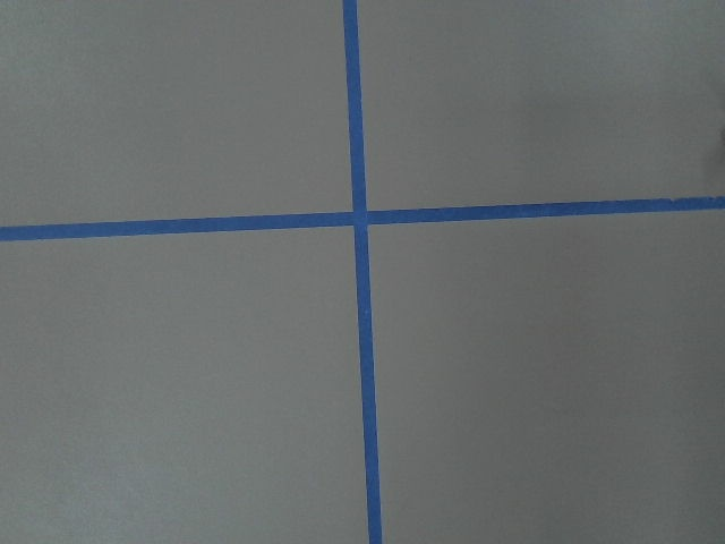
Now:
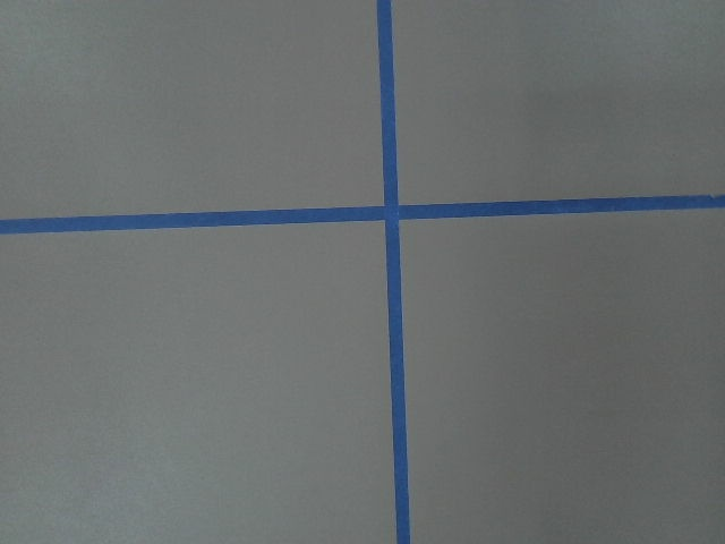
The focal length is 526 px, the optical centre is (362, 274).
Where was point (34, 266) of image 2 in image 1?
[6, 274]
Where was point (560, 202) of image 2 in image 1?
[523, 207]
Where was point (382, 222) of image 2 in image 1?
[350, 228]
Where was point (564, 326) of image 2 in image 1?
[530, 328]
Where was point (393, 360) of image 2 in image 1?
[363, 363]
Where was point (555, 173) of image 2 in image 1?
[519, 179]
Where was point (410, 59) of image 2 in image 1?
[376, 69]
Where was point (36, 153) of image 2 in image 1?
[8, 162]
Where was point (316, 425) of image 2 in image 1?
[288, 428]
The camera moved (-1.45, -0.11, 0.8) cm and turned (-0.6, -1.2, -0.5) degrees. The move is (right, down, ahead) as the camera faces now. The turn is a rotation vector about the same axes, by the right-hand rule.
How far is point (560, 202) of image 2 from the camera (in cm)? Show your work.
In image 1: (523, 207)
Lens distortion: small
Without the rotation = (523, 207) rotated by (0.6, 1.2, 0.5) degrees = (536, 202)
Parallax in x = 536 - 560 = -24 px
Pixels from centre = 536 - 362 = 174 px
Depth = (focal length * move right - pixels from centre * move ahead) / parallax = (526 * (-1.45) - 174 * 0.8) / (-24) = (-762.7 - 139.2) / (-24) = -901.9 / (-24) = 37.6 cm
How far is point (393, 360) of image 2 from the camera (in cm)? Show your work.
In image 1: (363, 363)
Lens distortion: small
Without the rotation = (363, 363) rotated by (0.6, 1.2, 0.5) degrees = (373, 357)
Parallax in x = 373 - 393 = -20 px
Pixels from centre = 373 - 362 = 11 px
Depth = (focal length * move right - pixels from centre * move ahead) / parallax = (526 * (-1.45) - 11 * 0.8) / (-20) = (-762.7 - 8.8) / (-20) = -771.5 / (-20) = 38.6 cm
